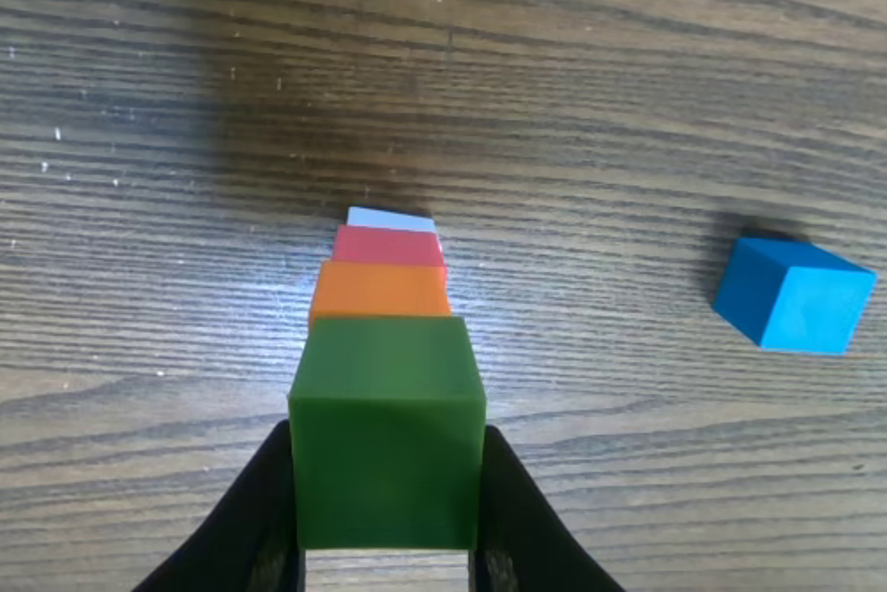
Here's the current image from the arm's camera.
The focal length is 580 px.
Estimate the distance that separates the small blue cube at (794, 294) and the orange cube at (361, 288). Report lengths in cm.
roughly 12.9 cm

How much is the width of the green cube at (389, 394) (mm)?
roughly 26 mm

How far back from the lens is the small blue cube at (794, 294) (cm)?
roughly 16.1 cm

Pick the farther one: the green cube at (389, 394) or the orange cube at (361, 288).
the orange cube

